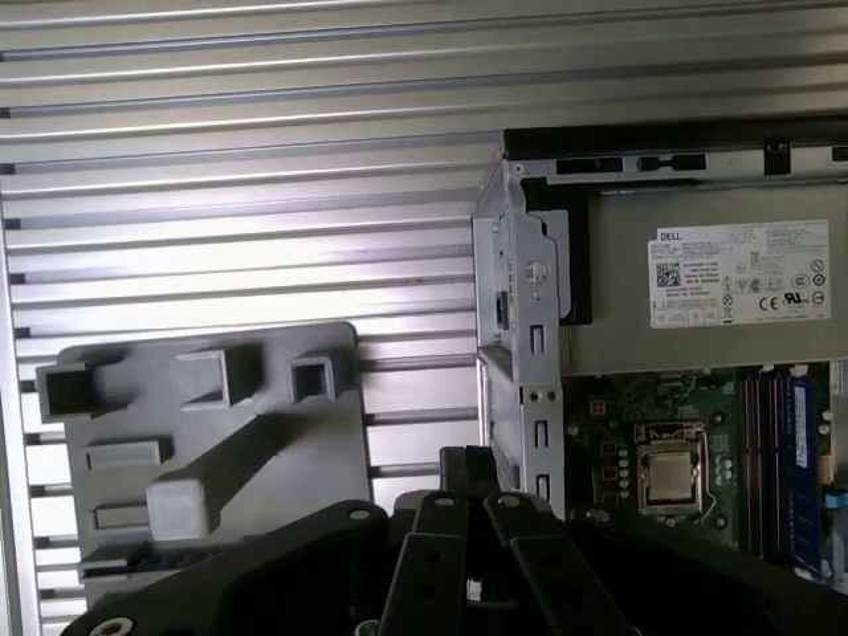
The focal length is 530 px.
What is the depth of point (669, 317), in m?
0.22
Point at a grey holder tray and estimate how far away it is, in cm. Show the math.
Position in the image: (160, 444)
Endpoints: (72, 477), (362, 408)
Size in the image = sqrt((362 - 72)^2 + (477 - 408)^2) = 298 px
True size: about 21.9 cm
Distance from the camera = focal length * true size / size in the image = 530 * 21.9 / 298 = 38.9 cm
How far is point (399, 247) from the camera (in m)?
0.37
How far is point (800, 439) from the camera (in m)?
0.35
